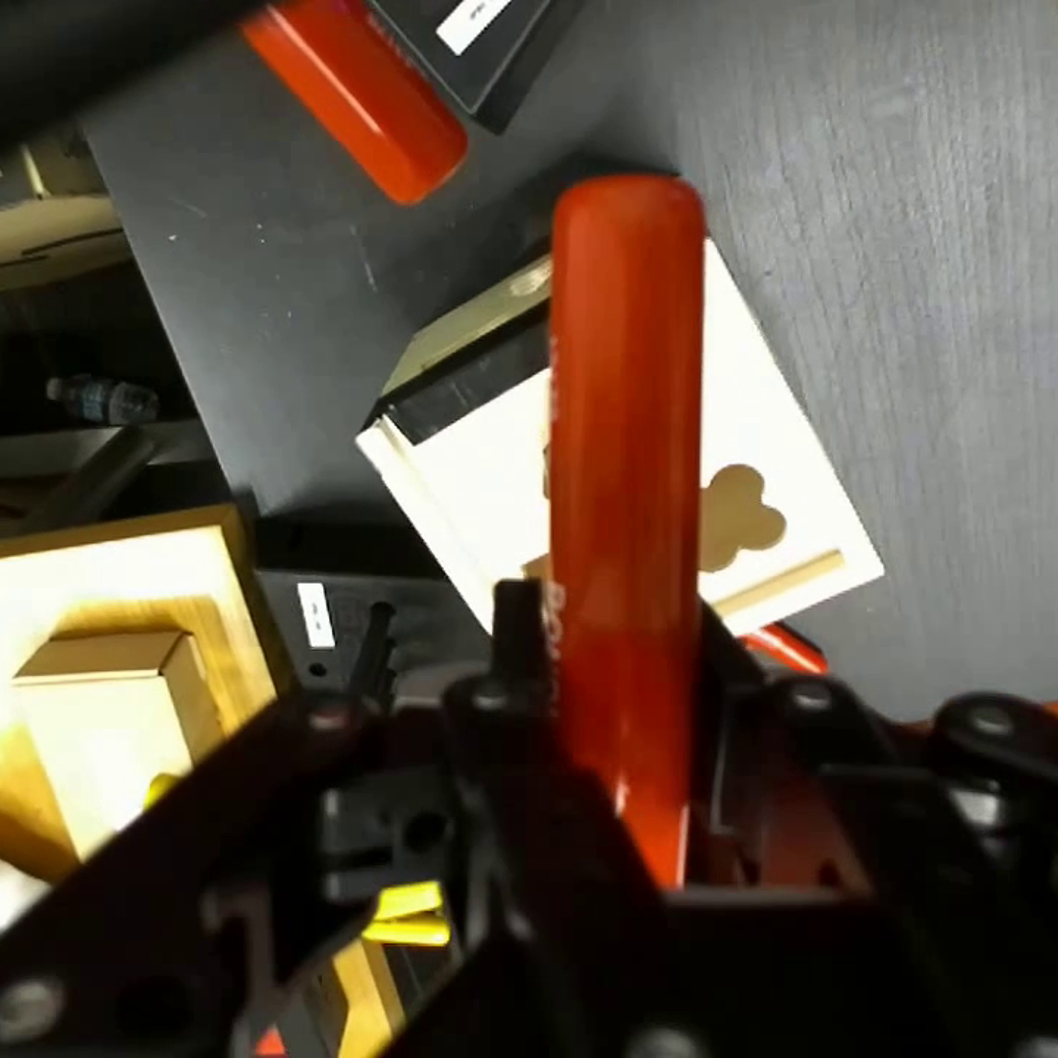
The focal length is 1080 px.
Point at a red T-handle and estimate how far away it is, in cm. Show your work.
Position in the image: (628, 440)
Edges: (550, 530), (699, 532)
Span in pixels = √((699 - 550)² + (532 - 530)²) = 149 px
True span ≈ 1.9 cm
Depth = focal length · true span / span in pixels = 1080 · 1.9 / 149 = 13.8 cm
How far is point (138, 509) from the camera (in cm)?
149.5
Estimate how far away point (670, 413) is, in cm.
14.1
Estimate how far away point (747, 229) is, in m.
0.484
